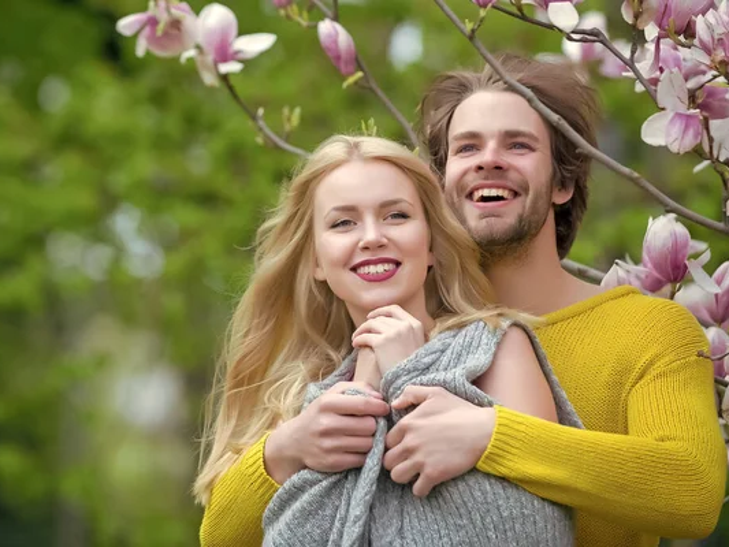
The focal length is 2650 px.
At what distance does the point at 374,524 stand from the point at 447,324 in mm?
485

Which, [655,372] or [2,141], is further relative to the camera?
[2,141]

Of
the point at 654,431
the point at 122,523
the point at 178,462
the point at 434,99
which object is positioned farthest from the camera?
the point at 178,462

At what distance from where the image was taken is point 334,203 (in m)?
4.86

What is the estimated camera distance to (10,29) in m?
13.1

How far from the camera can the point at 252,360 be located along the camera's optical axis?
5.32m

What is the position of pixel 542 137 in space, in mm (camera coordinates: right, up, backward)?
(369, 282, -5486)

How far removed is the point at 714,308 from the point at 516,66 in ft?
2.66

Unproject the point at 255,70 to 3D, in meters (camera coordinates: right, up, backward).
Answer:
(-0.60, 1.11, -14.41)

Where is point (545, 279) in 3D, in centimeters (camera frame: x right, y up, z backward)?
(38, -1, -561)

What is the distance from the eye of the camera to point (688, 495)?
4498 millimetres

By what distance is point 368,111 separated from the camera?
1386 centimetres

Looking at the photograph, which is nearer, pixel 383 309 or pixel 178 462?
pixel 383 309

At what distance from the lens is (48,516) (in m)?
22.9

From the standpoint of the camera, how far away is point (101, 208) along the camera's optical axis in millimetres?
15362

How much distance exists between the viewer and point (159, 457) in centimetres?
3435

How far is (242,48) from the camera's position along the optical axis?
19.5 feet

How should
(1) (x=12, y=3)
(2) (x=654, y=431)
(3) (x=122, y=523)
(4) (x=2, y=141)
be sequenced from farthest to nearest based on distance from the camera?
(3) (x=122, y=523)
(4) (x=2, y=141)
(1) (x=12, y=3)
(2) (x=654, y=431)

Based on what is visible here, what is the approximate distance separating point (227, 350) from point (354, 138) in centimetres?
67

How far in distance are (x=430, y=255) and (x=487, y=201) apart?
468 mm

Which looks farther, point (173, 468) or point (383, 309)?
point (173, 468)

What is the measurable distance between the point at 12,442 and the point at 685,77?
16.1 metres

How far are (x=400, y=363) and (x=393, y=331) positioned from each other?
8 cm
